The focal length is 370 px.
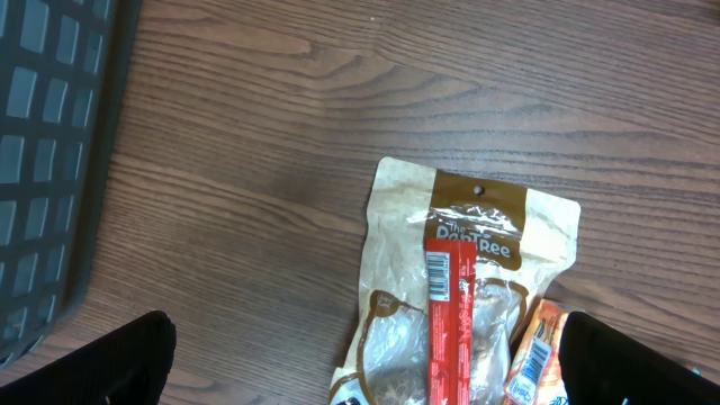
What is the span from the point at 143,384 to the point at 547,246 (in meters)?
0.26

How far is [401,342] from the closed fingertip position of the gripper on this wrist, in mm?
197

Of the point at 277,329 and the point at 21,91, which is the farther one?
the point at 277,329

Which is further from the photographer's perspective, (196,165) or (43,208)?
(196,165)

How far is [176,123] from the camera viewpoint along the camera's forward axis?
0.29 metres

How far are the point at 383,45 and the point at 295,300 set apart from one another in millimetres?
210

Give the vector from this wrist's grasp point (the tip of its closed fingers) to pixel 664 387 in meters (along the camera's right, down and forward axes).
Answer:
(0.052, -0.003, -0.034)

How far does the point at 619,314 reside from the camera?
277 mm

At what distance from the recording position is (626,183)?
0.887 ft

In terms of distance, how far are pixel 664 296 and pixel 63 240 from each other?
1.435 ft

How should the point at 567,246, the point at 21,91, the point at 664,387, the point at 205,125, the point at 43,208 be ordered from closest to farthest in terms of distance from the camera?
the point at 664,387 < the point at 21,91 < the point at 43,208 < the point at 567,246 < the point at 205,125

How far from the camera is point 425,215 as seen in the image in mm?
261

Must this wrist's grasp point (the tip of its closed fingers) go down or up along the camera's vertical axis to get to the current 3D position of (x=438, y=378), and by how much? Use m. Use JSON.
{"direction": "down", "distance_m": 0.087}

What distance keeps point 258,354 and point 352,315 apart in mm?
85

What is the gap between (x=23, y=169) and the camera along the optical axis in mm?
203

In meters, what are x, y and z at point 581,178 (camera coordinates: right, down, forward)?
(0.165, -0.019, 0.272)

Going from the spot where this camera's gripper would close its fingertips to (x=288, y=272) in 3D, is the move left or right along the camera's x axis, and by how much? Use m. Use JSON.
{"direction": "left", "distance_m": 0.057}

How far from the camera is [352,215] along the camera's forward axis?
0.934ft

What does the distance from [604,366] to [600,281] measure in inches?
9.68

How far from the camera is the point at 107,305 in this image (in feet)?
0.99

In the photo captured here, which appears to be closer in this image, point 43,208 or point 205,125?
point 43,208

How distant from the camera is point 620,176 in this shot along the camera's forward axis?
27.0 centimetres

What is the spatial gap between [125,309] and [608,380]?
0.34 m

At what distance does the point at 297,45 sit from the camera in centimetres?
27.9

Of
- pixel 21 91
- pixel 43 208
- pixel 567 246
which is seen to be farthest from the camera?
pixel 567 246

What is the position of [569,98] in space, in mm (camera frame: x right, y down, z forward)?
(155, -78, 269)

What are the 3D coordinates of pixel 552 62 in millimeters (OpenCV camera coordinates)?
(142, -104, 268)
